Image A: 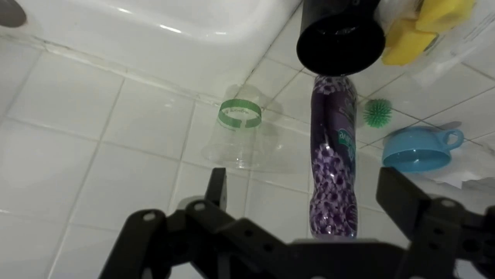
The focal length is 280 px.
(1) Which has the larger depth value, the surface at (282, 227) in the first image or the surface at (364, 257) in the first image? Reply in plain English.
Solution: The surface at (282, 227) in the first image.
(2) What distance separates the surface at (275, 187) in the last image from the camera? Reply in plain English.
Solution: Maybe 46.1 cm.
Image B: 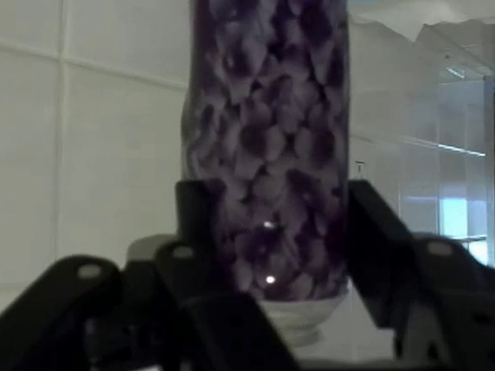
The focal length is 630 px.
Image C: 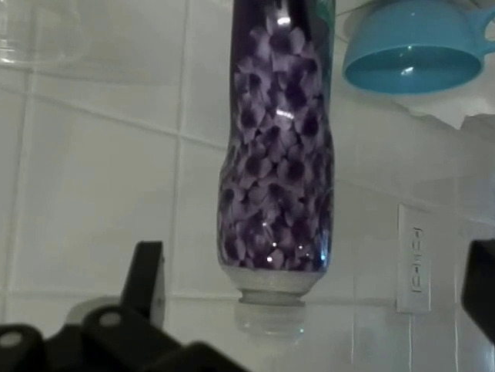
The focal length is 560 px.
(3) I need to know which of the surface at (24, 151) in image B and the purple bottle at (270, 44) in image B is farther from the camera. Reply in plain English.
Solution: The surface at (24, 151) in image B is deeper.
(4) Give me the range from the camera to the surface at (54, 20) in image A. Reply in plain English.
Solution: About 34.4 cm from the camera.
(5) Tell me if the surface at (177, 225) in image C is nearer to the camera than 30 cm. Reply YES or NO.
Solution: NO
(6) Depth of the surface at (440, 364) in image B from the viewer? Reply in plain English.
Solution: It's about 10.2 cm away.
